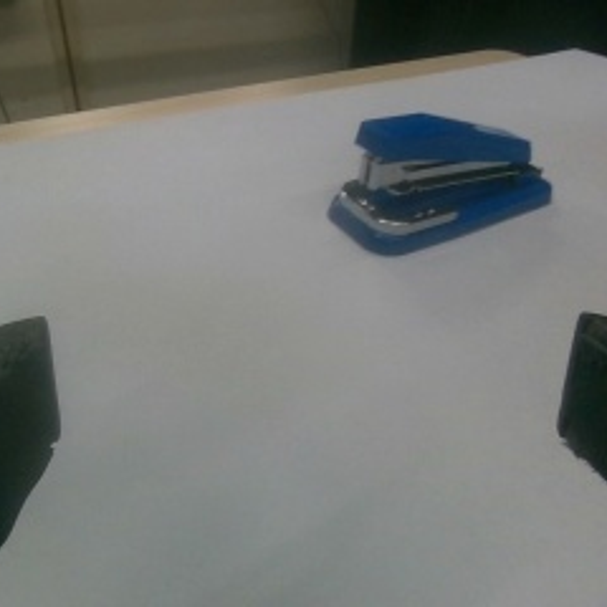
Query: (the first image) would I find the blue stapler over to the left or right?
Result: right
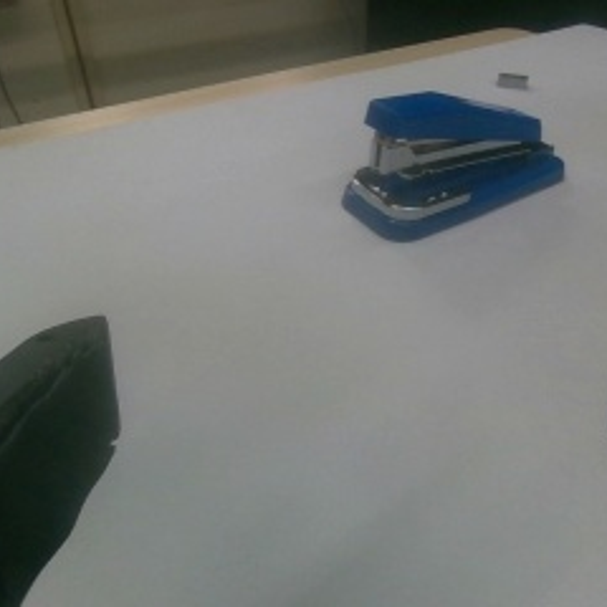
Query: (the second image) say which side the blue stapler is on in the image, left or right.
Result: right
